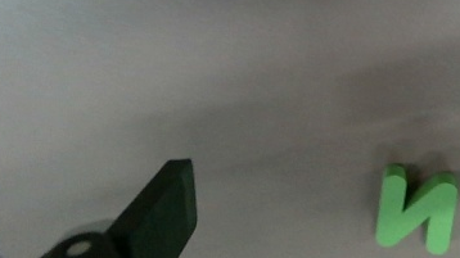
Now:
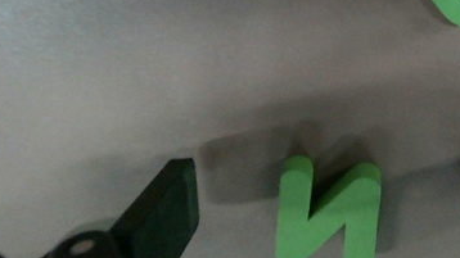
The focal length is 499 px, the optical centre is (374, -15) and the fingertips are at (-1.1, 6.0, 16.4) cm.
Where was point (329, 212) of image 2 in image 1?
[418, 207]
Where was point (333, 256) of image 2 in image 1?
[419, 240]
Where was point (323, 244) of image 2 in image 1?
[412, 231]
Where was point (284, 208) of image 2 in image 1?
[384, 203]
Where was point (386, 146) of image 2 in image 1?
out of view
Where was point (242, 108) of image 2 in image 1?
[349, 125]
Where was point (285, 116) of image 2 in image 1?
[386, 135]
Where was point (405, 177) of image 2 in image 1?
out of view
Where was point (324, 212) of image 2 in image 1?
[414, 207]
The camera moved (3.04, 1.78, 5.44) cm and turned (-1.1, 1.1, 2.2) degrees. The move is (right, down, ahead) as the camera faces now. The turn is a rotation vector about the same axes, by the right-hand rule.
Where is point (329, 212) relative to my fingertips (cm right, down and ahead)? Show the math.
Same point in image 1: (418, 207)
Lens distortion: small
Without the rotation = (418, 207) rotated by (1.1, -1.1, -2.2) degrees = (416, 194)
Disparity in x = 416 − 329 = 87 px
Pixels from centre = 416 − 374 = 42 px
Depth = (focal length × move right − pixels from centre × move ahead) / disparity = (499 × 3.04 − 42 × 5.44) / 87 = (1516.96 − 228.48) / 87 = 1288.48 / 87 = 14.8 cm
Right of the camera = (x − centre x) × depth / focal length = (329 − 374) × 14.8 / 499 = -1.3 cm
Down from the camera = (y − centre y) × depth / focal length = (212 − (-15)) × 14.8 / 499 = 6.7 cm
Offset = (right, down, depth) − fingertips = (-1.3, 6.7, 14.8) − (-1.1, 6.0, 16.4) = (-0.2, 0.7, -1.6) cm
Between the fingers? yes
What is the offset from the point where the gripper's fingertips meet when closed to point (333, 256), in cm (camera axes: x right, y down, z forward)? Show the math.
Same point in image 1: (419, 240)
Lens distortion: small
Without the rotation = (419, 240) rotated by (1.1, -1.1, -2.2) degrees = (418, 226)
Disparity in x = 418 − 333 = 85 px
Pixels from centre = 418 − 374 = 44 px
Depth = (focal length × move right − pixels from centre × move ahead) / disparity = (499 × 3.04 − 44 × 5.44) / 85 = (1516.96 − 239.36) / 85 = 1277.6 / 85 = 15.0 cm
Right of the camera = (x − centre x) × depth / focal length = (333 − 374) × 15.0 / 499 = -1.2 cm
Down from the camera = (y − centre y) × depth / focal length = (256 − (-15)) × 15.0 / 499 = 8.1 cm
Offset = (right, down, depth) − fingertips = (-1.2, 8.1, 15.0) − (-1.1, 6.0, 16.4) = (-0.1, 2.1, -1.4) cm
Between the fingers? no
